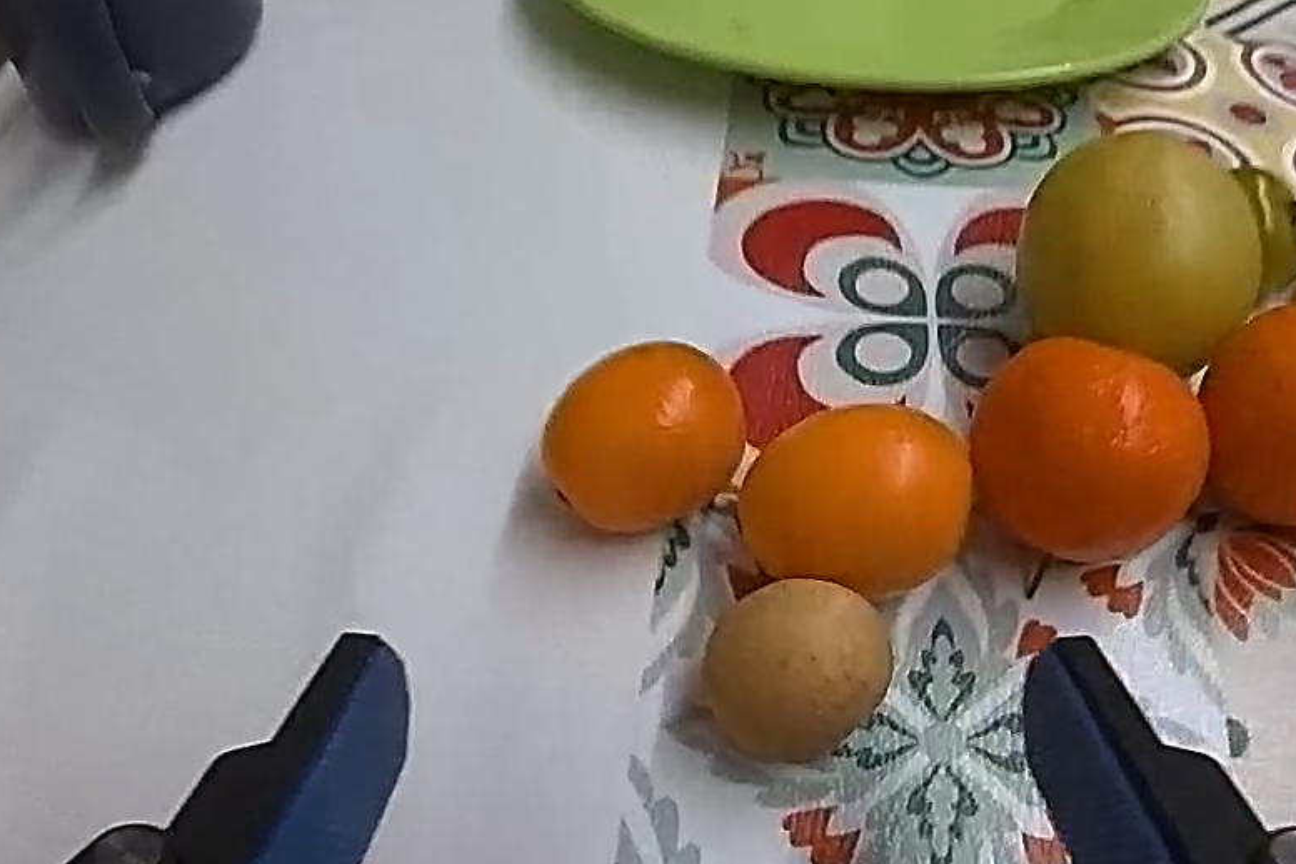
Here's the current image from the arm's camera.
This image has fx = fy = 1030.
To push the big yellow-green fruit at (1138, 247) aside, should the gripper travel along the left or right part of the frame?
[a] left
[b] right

[b] right

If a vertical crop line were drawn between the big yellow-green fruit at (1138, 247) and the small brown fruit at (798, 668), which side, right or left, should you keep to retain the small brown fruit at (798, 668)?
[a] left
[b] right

[a] left

